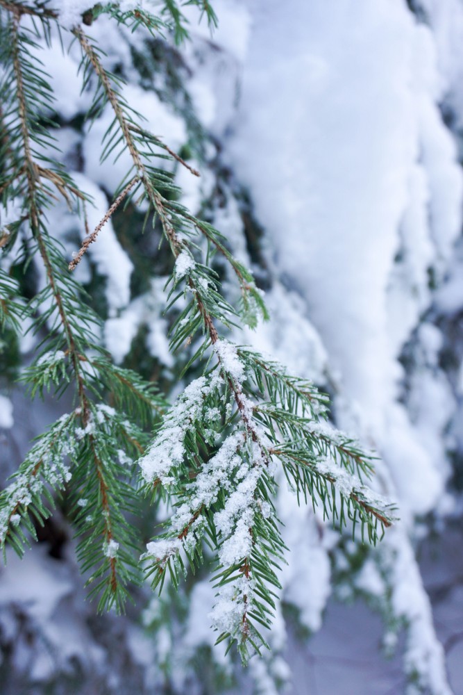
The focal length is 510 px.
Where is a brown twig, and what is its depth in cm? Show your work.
Pixel: (102, 224)
Edges: (69, 269), (137, 176)
Size in pixels = √((137 − 69)² + (269 − 176)²) = 115 px
True size ≈ 6.0 cm
Distance = focal length × true size ÷ size in pixels = 510 × 6.0 ÷ 115 = 26.6 cm
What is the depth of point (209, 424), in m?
0.263
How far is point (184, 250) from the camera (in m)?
0.282
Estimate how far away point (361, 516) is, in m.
0.259
